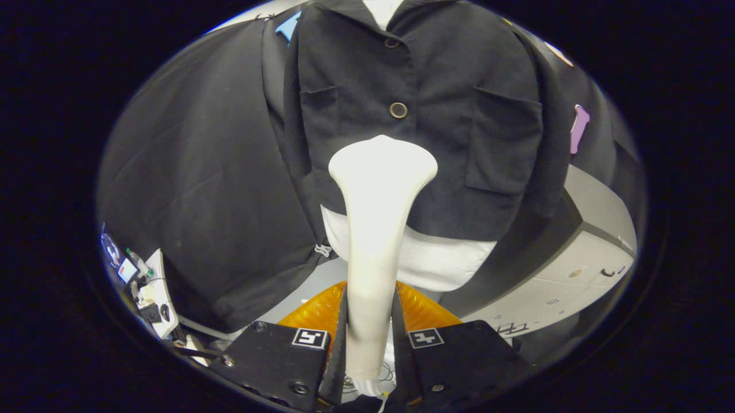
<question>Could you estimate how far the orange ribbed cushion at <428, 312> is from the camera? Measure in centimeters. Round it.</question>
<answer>9 centimeters</answer>
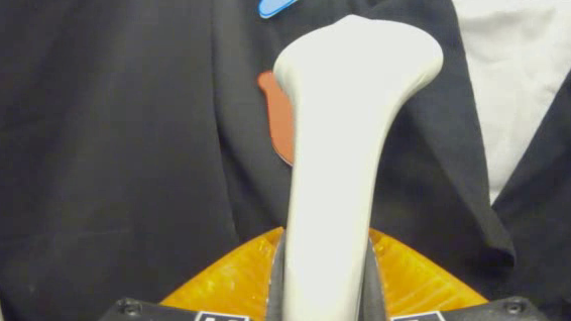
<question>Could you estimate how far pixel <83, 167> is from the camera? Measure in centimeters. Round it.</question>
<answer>69 centimeters</answer>
